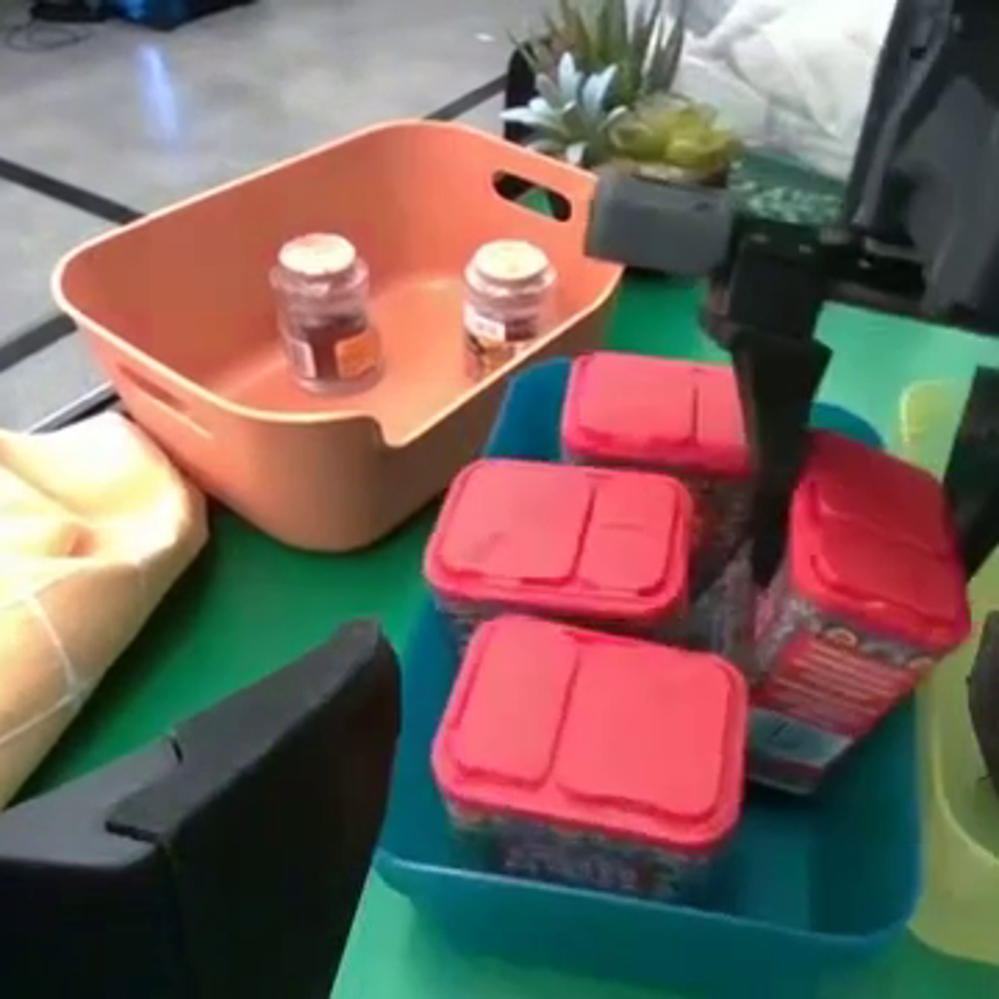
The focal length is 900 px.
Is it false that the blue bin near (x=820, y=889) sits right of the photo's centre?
No.

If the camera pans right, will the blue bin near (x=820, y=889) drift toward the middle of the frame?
Yes.

